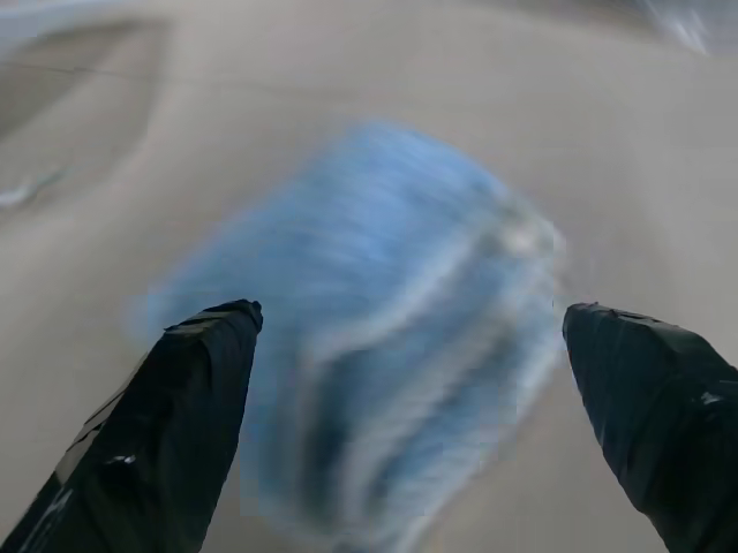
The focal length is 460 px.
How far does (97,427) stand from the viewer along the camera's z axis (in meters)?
0.060

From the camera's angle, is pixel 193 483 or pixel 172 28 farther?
pixel 172 28

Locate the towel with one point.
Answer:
(381, 347)

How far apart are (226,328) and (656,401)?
7.4 cm

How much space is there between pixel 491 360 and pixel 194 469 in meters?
0.101

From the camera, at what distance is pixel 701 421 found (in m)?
0.061

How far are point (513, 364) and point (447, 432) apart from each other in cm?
3.1

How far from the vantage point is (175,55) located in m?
0.316

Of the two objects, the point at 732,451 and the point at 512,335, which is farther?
the point at 512,335

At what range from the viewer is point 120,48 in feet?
1.066

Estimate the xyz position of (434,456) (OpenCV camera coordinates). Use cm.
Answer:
(2.0, 5.1, 12.7)

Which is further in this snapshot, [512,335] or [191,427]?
[512,335]

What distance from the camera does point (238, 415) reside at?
3.48 inches

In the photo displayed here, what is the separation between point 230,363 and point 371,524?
66 millimetres

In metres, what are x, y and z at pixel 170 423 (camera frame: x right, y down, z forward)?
(-0.026, 0.020, 0.061)

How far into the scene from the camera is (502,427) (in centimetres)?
13.0

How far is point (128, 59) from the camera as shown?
0.315m

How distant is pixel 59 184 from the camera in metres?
0.234
